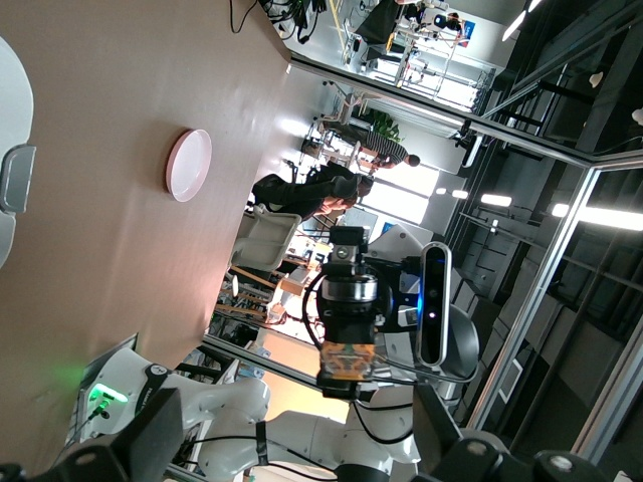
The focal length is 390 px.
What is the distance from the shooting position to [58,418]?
82.8cm

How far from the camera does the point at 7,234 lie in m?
0.394

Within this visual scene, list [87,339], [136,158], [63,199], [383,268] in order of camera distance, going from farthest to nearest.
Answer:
[87,339] > [136,158] > [63,199] > [383,268]

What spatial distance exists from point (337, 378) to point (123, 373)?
761 mm

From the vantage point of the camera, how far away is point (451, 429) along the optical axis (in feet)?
0.380

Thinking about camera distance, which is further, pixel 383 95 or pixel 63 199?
pixel 383 95

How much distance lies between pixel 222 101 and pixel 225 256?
69.5 cm

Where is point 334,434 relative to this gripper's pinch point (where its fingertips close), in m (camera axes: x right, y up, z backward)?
(0.030, -0.343, -0.667)

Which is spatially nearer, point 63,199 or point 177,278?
point 63,199

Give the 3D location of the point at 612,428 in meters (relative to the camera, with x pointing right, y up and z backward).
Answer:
(0.800, -0.509, -1.075)

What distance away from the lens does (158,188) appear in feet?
2.943

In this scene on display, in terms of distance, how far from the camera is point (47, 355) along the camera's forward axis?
2.369 feet

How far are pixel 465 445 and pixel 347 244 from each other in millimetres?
317

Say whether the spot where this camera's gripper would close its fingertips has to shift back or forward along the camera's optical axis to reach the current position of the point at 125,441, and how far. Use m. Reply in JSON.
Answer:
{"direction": "back", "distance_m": 0.050}

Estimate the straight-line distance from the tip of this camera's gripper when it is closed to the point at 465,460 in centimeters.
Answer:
8.0

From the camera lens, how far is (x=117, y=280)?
866mm

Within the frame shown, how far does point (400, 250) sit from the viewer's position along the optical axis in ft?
1.543

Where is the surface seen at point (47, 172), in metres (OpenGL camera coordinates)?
(-0.414, 0.109, -0.577)

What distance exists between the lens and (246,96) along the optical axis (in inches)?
47.94

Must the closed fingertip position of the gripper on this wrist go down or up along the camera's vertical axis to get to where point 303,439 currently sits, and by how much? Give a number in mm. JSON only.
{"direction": "down", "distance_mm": 362}

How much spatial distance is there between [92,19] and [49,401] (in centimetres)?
71.1

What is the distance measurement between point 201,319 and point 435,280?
1.333m

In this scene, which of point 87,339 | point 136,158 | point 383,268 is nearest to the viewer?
point 383,268

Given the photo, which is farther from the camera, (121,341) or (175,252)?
(175,252)

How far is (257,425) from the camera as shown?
0.886 metres

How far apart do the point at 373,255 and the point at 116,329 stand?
75.4cm

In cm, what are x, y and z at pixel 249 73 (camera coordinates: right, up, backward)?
(-22.9, 52.3, -118.2)
